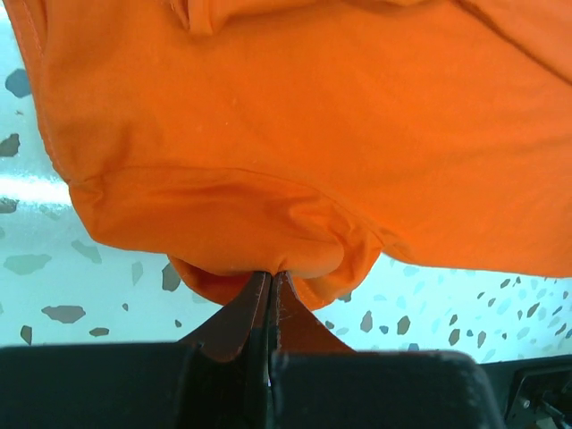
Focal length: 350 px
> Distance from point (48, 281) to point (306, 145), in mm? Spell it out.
one hundred sixty-nine millimetres
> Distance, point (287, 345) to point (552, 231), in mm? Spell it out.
four hundred seven millimetres
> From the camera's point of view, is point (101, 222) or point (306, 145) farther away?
point (306, 145)
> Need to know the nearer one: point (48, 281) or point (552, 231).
point (48, 281)
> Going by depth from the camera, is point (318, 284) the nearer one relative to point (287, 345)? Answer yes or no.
no
